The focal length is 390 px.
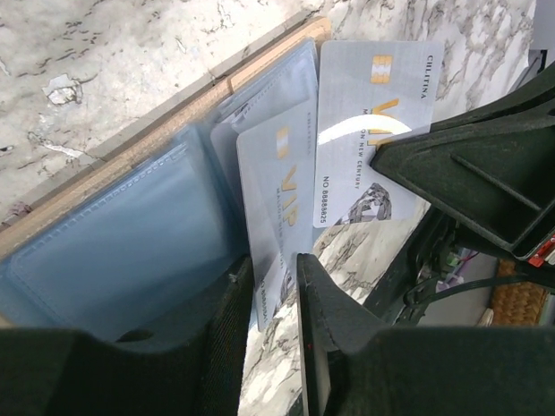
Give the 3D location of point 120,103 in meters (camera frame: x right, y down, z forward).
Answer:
(-0.044, -0.030, 0.111)

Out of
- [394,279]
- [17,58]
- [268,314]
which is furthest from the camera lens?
[394,279]

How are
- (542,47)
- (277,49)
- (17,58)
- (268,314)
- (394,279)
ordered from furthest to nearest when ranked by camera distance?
(542,47) > (394,279) > (268,314) > (277,49) > (17,58)

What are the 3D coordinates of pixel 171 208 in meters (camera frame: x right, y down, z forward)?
(-0.034, 0.000, 0.126)

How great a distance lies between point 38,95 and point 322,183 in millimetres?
117

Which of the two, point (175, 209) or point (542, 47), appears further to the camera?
point (542, 47)

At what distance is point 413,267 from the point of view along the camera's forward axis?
333 mm

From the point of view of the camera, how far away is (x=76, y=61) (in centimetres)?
10.0

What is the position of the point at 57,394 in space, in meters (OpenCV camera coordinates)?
(-0.017, 0.015, 0.031)

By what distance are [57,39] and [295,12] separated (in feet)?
0.30

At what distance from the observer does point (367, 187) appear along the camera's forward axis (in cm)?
18.6

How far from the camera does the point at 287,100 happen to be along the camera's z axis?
153mm

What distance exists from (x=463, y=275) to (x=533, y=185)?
32.0 cm

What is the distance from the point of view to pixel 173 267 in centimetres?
13.2

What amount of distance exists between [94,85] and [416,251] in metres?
0.28

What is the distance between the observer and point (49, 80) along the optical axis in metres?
0.10

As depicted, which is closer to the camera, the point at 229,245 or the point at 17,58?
the point at 17,58

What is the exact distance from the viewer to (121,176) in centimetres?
11.6

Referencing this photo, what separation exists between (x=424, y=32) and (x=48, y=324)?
25.4 cm

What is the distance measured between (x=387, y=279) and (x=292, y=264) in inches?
5.94

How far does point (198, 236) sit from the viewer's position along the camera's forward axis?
5.36 inches

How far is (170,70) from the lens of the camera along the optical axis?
12.0 cm

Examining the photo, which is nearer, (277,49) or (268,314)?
(277,49)
